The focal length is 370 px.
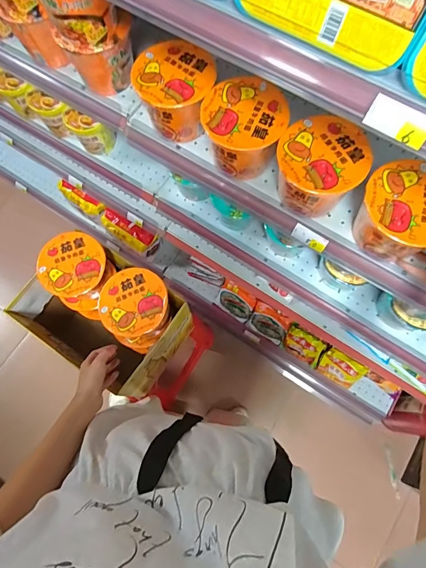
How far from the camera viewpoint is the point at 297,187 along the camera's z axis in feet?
1.740

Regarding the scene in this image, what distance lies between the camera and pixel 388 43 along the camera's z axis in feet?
1.063

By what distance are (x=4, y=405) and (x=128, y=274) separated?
1092 millimetres

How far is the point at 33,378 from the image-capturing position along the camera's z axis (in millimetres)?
1483

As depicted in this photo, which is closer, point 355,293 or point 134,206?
point 355,293

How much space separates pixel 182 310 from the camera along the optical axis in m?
0.744

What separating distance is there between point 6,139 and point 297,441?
1.459 m

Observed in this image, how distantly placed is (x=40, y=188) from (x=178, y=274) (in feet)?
2.223

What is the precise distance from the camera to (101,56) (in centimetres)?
62.1

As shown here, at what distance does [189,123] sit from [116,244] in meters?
0.817

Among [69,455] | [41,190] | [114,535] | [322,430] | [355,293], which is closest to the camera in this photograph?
[114,535]

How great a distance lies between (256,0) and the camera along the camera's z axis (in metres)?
0.356

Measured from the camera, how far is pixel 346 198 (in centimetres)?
61.8

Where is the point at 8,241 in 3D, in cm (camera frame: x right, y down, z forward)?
(-98.5, -20.5, 176.0)

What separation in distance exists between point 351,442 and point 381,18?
1.227 meters

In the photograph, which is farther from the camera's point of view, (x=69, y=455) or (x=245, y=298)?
(x=245, y=298)

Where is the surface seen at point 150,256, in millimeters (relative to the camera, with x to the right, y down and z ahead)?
(-230, -100, 1347)

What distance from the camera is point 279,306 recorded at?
1.162 m

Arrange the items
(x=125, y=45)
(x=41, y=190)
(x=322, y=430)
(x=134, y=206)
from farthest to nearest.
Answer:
(x=41, y=190) > (x=322, y=430) > (x=134, y=206) > (x=125, y=45)

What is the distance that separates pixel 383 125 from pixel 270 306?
33.41 inches

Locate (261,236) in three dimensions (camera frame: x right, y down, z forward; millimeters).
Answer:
(121, -118, 904)

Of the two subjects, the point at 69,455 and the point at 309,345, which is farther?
the point at 309,345

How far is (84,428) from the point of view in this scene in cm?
54.9
